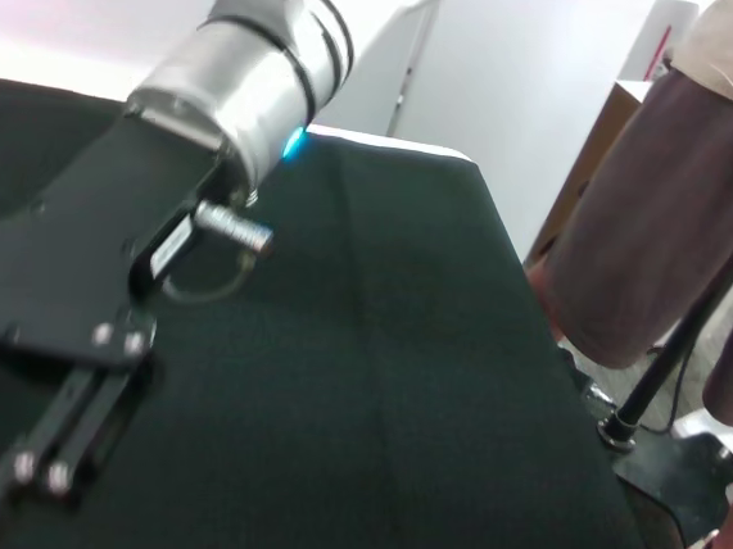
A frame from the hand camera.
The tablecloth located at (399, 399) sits 511 millimeters from the camera.
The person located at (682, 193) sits 856 millimeters from the camera.
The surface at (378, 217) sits 678 millimeters from the camera.
